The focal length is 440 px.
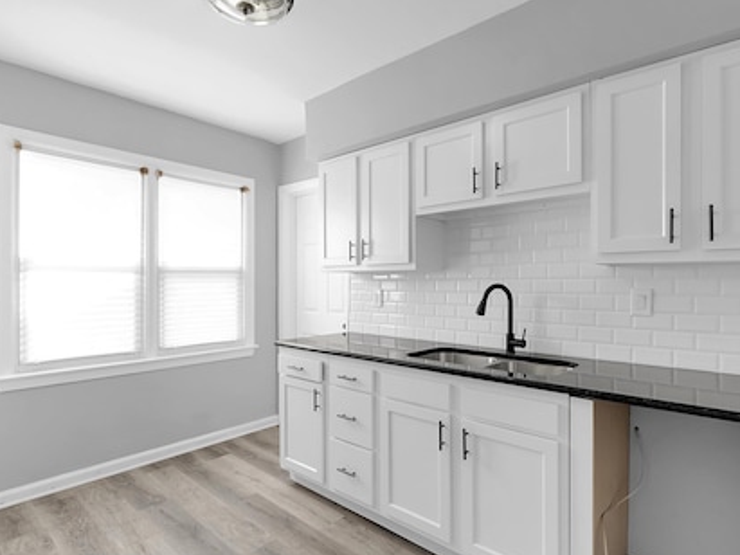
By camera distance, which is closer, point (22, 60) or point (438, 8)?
point (438, 8)

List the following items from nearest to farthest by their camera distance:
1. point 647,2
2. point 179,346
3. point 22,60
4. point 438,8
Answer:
1. point 647,2
2. point 438,8
3. point 22,60
4. point 179,346

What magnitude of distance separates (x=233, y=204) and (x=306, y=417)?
7.01ft

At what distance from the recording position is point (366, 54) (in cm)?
259

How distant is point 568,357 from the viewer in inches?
88.1

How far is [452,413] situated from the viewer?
2036 mm

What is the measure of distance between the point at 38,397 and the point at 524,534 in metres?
3.02

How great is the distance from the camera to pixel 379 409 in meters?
2.37

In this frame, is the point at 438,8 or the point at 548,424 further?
the point at 438,8

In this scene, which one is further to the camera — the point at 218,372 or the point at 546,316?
the point at 218,372

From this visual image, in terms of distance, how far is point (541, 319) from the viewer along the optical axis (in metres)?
2.36

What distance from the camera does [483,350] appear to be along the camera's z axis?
2567 millimetres

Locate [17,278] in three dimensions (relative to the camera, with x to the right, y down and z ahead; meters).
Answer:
(-2.19, 0.00, 2.87)

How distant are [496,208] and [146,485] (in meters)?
2.90

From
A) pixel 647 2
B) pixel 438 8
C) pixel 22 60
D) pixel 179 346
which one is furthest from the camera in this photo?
pixel 179 346

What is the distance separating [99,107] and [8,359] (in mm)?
1782

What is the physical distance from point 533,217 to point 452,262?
24.3 inches

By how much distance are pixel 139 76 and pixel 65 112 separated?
579 mm

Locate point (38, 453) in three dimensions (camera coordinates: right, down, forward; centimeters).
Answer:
(-211, 112, 297)

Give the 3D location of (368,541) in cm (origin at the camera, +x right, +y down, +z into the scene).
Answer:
(0, 138, 232)

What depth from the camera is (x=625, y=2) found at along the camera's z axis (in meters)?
1.71

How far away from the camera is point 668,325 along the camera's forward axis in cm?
190

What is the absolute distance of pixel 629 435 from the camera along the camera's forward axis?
6.55 feet
